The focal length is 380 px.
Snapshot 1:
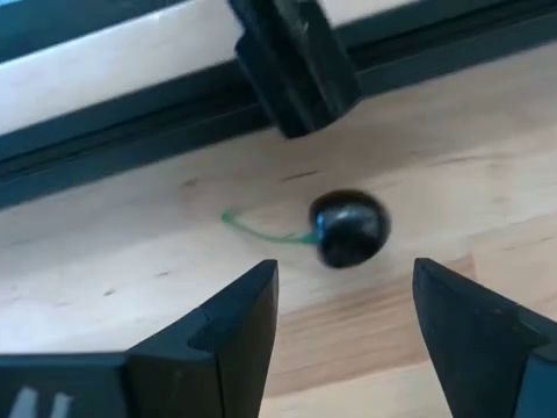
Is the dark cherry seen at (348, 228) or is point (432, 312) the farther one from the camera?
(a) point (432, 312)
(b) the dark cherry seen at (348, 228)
b
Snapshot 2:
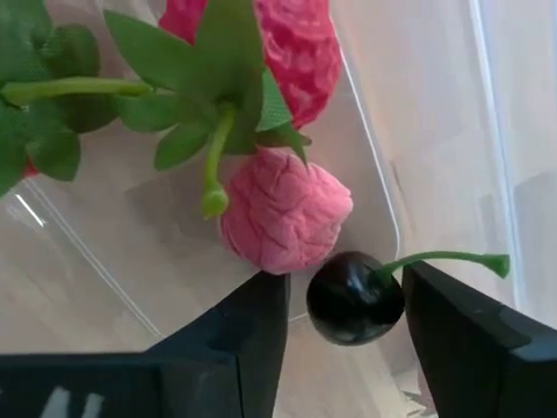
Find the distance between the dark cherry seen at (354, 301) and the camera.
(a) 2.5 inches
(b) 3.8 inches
b
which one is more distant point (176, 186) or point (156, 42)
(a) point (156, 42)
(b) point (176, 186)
b
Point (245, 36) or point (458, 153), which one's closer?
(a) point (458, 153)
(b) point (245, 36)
b
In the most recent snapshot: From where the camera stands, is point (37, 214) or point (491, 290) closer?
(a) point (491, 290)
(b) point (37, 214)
b
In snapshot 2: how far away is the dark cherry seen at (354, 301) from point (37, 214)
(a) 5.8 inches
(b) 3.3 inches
b
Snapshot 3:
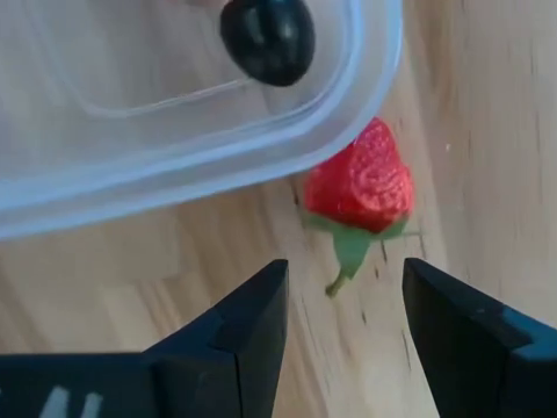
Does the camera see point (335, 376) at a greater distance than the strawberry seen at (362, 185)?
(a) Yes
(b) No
a
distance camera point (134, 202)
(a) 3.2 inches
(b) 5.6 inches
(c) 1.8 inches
b
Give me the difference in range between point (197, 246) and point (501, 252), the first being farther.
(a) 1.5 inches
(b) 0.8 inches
b
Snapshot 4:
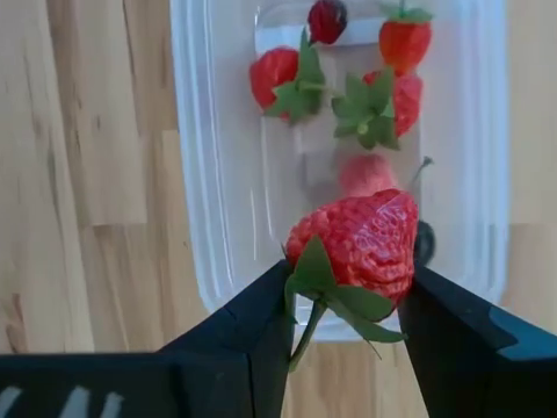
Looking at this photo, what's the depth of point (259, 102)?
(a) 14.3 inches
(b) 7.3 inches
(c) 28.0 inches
b
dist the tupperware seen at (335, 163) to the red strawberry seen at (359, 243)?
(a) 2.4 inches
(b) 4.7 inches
b
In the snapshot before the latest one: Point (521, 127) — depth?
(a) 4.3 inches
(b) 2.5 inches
a
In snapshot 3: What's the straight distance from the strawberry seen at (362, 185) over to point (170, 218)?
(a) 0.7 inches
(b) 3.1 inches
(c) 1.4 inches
b
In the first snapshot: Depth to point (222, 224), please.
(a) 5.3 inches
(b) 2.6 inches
a
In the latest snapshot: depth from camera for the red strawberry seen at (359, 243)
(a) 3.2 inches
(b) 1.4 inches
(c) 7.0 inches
a
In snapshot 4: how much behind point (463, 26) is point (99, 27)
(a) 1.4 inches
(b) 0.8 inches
a
